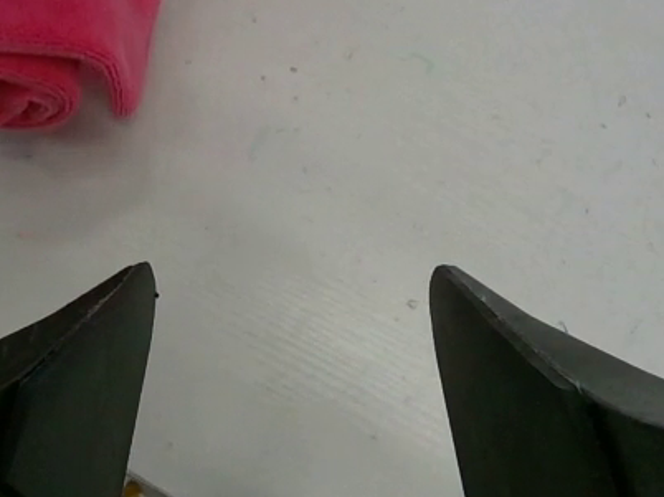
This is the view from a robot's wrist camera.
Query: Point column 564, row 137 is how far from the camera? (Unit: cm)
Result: 32.4
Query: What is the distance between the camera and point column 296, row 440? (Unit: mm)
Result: 262
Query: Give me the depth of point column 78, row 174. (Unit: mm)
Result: 274
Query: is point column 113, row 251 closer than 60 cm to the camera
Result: Yep.
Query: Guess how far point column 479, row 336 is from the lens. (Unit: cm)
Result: 11.4
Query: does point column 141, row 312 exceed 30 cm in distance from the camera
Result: Nope.
